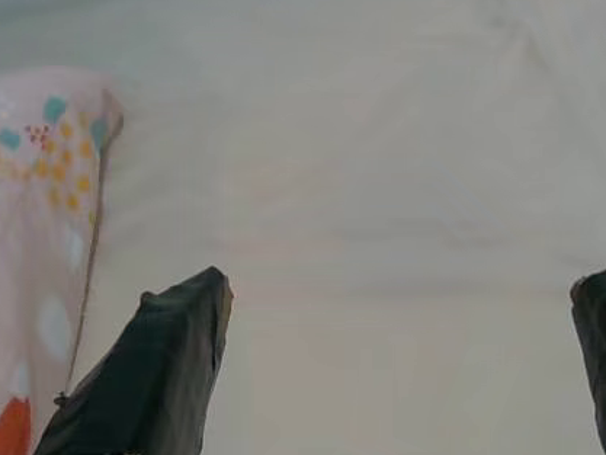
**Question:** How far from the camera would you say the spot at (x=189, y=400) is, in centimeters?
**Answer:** That's 8.4 cm.

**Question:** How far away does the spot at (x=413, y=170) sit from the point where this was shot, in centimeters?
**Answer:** 51.5 cm from the camera.

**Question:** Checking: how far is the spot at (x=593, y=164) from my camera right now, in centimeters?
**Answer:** Estimated at 49.5 cm.

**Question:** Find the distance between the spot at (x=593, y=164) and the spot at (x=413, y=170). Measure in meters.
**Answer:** Just about 0.157 m.

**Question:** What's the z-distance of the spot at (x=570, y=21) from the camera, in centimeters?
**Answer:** Estimated at 67.6 cm.

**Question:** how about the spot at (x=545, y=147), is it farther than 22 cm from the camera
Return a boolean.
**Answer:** True

